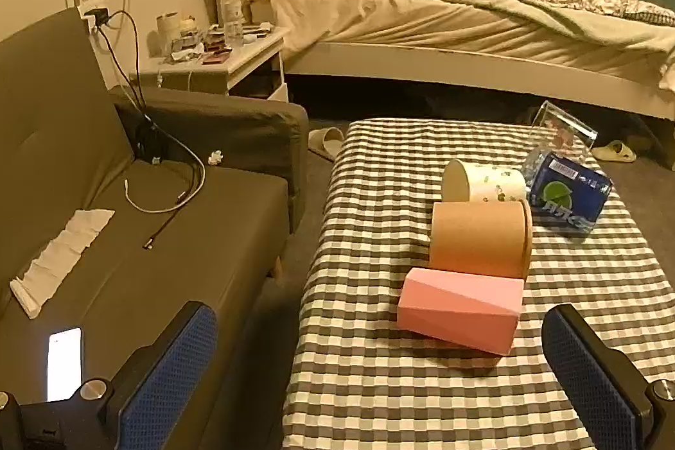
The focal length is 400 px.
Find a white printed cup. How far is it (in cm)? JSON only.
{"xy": [483, 183], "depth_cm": 40.8}
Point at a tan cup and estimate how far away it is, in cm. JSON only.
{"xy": [480, 239], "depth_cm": 32.9}
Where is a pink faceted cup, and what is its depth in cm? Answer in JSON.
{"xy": [461, 311], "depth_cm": 28.7}
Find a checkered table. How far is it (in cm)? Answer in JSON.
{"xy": [458, 429], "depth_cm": 25.5}
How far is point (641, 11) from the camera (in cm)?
119.1
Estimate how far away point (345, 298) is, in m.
0.358
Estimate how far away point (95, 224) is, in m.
0.703
